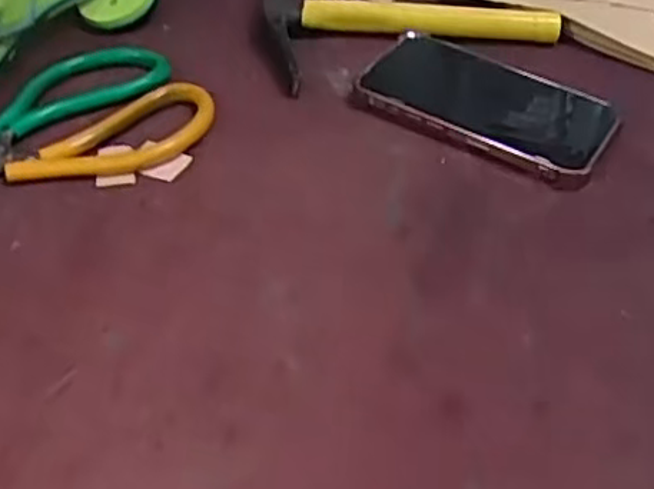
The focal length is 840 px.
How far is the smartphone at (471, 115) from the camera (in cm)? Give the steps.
Edge pixels: (377, 58), (603, 151)
True size across the view: about 14.6 cm
Size in the image = sqrt((603 - 377)^2 + (151 - 58)^2) = 244 px
Distance = focal length * true size / size in the image = 840 * 14.6 / 244 = 50.3 cm
